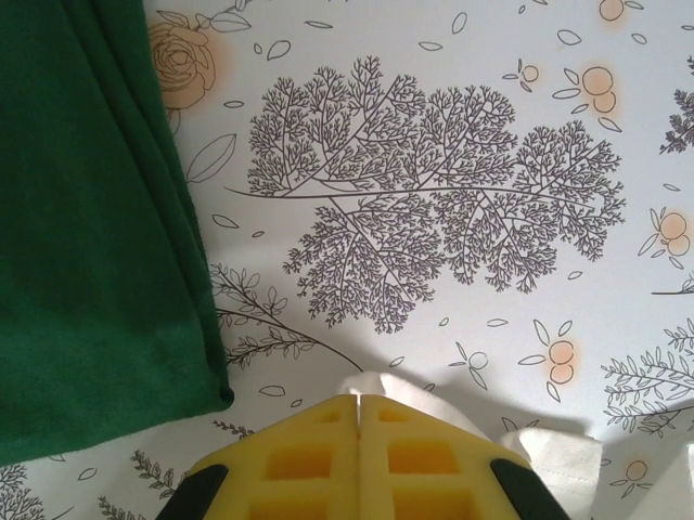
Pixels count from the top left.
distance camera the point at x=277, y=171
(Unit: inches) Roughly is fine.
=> 5 inches
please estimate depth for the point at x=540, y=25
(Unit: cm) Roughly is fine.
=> 14 centimetres
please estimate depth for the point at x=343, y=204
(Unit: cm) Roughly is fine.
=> 14 centimetres
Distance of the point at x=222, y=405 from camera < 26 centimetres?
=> yes
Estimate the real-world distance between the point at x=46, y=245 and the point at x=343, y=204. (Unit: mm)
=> 86 millimetres
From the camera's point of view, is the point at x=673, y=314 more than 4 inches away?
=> yes
